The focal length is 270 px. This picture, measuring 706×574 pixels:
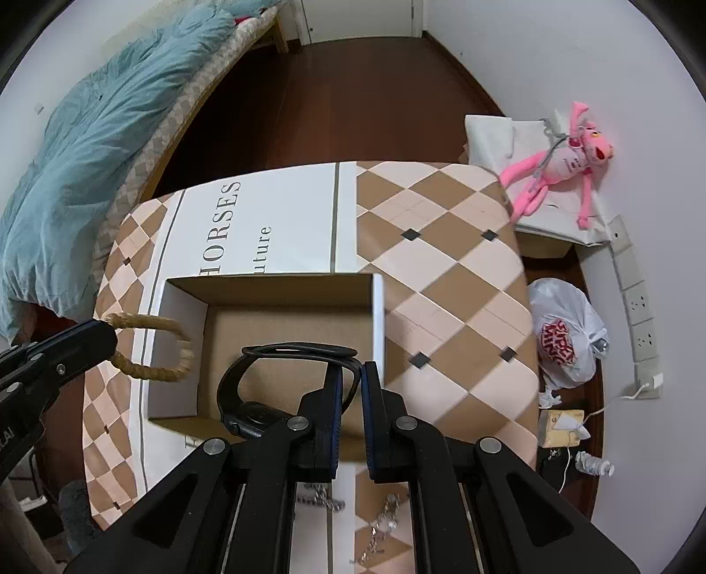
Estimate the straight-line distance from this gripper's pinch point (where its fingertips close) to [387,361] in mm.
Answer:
99

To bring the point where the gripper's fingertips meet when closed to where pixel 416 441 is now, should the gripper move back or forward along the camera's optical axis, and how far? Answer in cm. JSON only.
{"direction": "back", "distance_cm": 6.0}

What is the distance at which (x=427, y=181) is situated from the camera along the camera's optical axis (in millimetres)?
276

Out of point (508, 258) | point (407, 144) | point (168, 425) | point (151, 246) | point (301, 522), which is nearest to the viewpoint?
point (168, 425)

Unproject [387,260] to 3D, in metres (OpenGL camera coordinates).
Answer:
(0.034, 0.037, -0.251)

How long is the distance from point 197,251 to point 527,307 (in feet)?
1.178

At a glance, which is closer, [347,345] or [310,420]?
[310,420]

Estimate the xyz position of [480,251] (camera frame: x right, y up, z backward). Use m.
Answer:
(0.128, 0.049, -0.244)

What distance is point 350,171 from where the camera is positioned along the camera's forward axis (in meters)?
0.289

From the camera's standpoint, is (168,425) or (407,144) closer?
(168,425)

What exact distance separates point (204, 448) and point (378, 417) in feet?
0.182

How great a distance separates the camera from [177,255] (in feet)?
0.921

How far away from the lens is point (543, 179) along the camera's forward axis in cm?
52.3

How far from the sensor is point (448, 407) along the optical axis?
205 millimetres

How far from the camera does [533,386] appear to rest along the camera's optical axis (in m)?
0.198

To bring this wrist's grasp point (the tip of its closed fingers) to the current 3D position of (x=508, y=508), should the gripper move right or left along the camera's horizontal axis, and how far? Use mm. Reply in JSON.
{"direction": "right", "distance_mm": 35}

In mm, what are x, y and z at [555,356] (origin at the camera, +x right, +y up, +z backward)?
(441, -120, -459)

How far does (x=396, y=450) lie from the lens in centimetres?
7.1

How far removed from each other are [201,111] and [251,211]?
153.7 cm

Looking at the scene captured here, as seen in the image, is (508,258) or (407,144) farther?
(407,144)

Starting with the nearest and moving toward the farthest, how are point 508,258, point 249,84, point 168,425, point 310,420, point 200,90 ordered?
point 310,420
point 168,425
point 508,258
point 200,90
point 249,84

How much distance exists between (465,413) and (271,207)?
0.937 ft

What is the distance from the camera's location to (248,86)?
1.185 metres

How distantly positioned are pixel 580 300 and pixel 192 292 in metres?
0.754

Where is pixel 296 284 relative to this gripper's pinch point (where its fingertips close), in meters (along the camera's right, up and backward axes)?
(-0.041, 0.048, -0.065)

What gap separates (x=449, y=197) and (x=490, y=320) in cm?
13.9

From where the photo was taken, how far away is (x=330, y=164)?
0.297 metres
